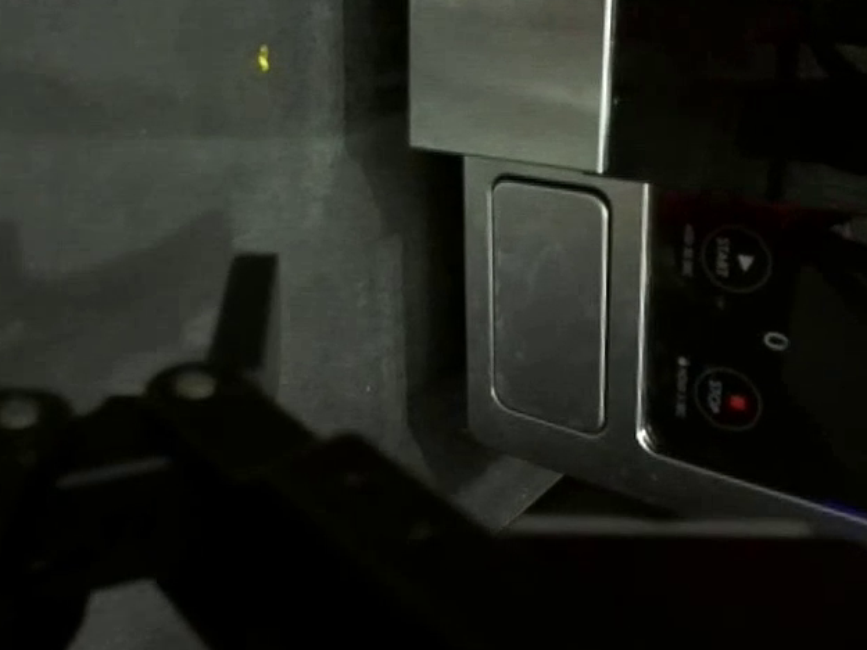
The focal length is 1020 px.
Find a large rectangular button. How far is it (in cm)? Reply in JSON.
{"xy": [551, 308], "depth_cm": 26.7}
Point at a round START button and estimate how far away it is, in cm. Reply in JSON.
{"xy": [737, 264], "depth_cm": 23.7}
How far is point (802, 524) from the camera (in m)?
0.24
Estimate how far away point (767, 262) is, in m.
0.23
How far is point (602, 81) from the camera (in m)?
0.22
